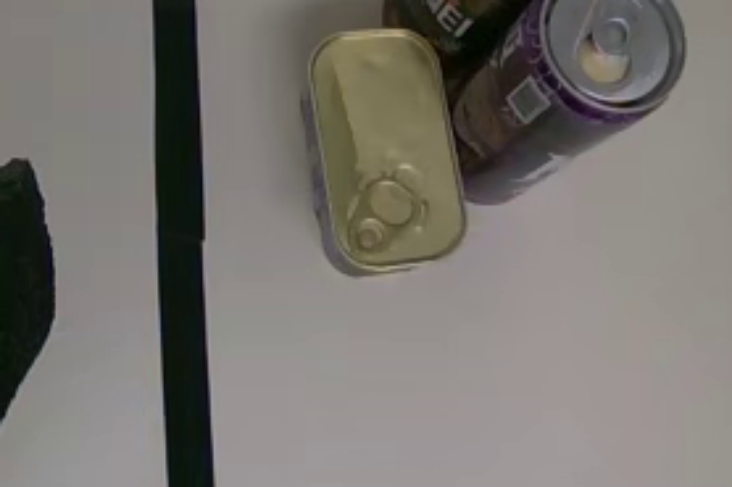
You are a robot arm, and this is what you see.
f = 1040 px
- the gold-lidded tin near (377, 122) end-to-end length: 0.099 meters
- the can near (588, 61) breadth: 0.052 meters
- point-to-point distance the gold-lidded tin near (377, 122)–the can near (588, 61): 0.113 meters
